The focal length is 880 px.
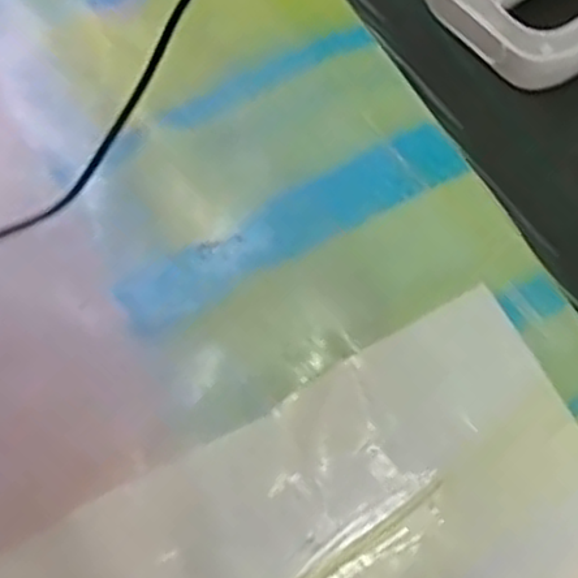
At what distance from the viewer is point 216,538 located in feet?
1.18

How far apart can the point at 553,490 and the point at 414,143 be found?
169mm

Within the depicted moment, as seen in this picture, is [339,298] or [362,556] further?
[339,298]

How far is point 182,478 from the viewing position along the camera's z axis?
1.217 ft

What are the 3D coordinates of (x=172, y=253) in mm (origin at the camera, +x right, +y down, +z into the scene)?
(-52, -17, 408)

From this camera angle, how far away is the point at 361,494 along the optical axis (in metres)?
0.36

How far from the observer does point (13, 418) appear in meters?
0.39

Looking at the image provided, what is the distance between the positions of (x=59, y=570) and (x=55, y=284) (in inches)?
4.79

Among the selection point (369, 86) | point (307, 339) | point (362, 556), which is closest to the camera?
point (362, 556)

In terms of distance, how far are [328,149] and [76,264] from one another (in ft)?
0.41

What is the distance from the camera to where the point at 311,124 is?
42.1 cm

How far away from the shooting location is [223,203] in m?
0.41

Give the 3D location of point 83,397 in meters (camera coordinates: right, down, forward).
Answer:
(-0.086, 0.045, 0.390)

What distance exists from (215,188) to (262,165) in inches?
0.95

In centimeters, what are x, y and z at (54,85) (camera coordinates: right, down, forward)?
(-12.1, -10.6, 46.6)

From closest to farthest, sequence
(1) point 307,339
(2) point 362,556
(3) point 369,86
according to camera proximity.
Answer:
(2) point 362,556
(1) point 307,339
(3) point 369,86

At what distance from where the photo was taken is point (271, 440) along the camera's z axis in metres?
0.37

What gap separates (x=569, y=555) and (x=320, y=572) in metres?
0.10

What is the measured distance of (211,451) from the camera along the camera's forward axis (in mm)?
374

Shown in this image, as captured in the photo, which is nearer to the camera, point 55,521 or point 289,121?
point 55,521

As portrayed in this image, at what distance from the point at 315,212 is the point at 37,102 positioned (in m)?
0.17

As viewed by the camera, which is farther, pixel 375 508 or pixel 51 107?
pixel 51 107

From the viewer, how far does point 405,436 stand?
36.2 centimetres
